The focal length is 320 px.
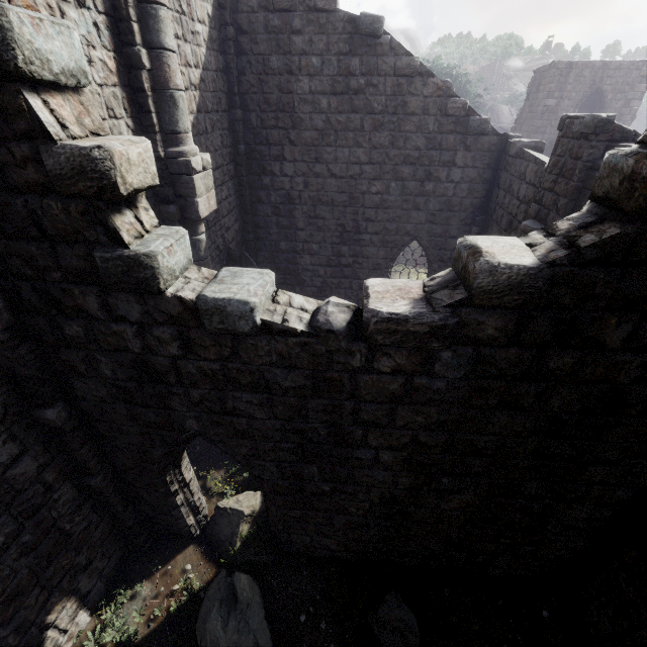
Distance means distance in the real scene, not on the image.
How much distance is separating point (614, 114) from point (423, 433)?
636 centimetres

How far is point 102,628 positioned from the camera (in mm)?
5805

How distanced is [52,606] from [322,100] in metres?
13.2

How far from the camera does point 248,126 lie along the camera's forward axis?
10773mm

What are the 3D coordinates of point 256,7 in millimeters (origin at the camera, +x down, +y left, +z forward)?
(-8995, 1914, 9211)

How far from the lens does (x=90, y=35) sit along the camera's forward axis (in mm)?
5078

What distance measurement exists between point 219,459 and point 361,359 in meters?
6.66

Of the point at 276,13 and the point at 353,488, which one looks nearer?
the point at 353,488

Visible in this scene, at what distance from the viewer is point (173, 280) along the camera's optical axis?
3.69m

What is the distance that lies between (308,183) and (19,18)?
31.1ft

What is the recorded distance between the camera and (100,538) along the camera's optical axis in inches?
236

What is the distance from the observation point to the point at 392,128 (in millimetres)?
10359

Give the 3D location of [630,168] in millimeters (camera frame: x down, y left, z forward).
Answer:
(-1349, -2667, 2812)

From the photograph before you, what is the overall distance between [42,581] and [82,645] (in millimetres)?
1787

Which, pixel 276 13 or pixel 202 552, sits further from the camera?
pixel 276 13

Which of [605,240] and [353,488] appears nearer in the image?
[605,240]

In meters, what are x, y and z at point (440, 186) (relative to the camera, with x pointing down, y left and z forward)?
(-4.71, -4.01, 11.12)

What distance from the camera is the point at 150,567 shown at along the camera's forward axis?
666 cm

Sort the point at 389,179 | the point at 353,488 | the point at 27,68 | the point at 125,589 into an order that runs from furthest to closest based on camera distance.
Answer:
1. the point at 389,179
2. the point at 125,589
3. the point at 353,488
4. the point at 27,68

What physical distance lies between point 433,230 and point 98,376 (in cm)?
1113

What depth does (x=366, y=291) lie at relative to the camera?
377cm

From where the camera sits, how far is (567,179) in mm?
6387

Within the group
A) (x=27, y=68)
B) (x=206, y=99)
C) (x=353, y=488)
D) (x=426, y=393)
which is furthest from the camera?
(x=206, y=99)
